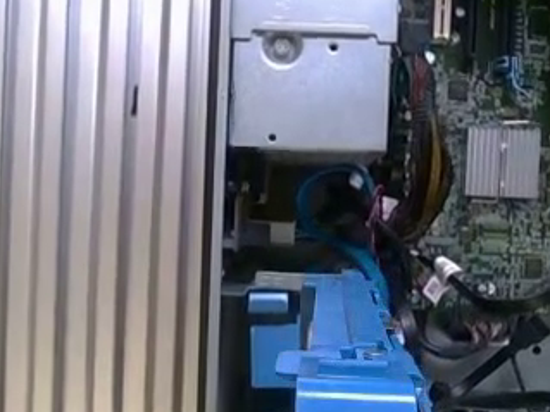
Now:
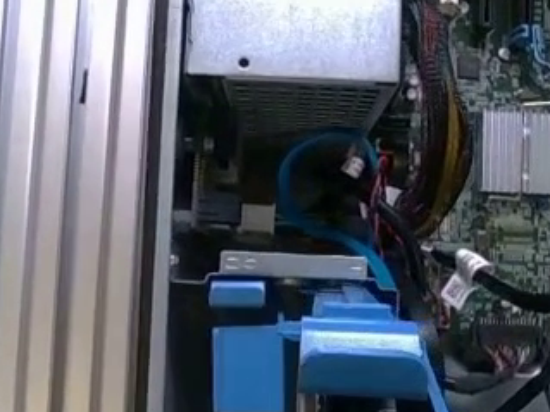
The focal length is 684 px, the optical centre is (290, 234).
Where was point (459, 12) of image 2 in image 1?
[451, 42]
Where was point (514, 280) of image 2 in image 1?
[491, 268]
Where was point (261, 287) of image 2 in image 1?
[285, 298]
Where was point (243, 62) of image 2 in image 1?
[272, 137]
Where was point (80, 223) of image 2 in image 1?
[134, 217]
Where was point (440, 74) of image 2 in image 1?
[426, 117]
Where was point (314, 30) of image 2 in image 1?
[324, 112]
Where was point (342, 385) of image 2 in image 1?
moved
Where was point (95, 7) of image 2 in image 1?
[143, 34]
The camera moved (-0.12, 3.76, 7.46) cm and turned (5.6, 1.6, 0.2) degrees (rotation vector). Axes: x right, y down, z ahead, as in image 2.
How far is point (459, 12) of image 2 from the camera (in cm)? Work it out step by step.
Same point in image 1: (451, 42)
Lens distortion: small
Without the rotation = (451, 42) rotated by (-5.6, -1.6, -0.2) degrees = (427, 113)
Shift in y = 113 − 12 = 101 px
Pixels from centre = 113 − 234 = -121 px
Depth = (focal length × move down − pixels from centre × move ahead) ÷ shift = (684 × 3.76 − (-121) × 7.46) ÷ 101 = (2571.84 − (-902.66)) ÷ 101 = 3474.5 ÷ 101 = 34.4 cm
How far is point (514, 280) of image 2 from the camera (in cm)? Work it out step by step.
Same point in image 1: (491, 268)
Lens distortion: small
Without the rotation = (491, 268) rotated by (-5.6, -1.6, -0.2) degrees = (472, 334)
Shift in y = 334 − 280 = 54 px
Pixels from centre = 334 − 234 = 100 px
Depth = (focal length × move down − pixels from centre × move ahead) ÷ shift = (684 × 3.76 − 100 × 7.46) ÷ 54 = (2571.84 − 746) ÷ 54 = 1825.84 ÷ 54 = 33.8 cm
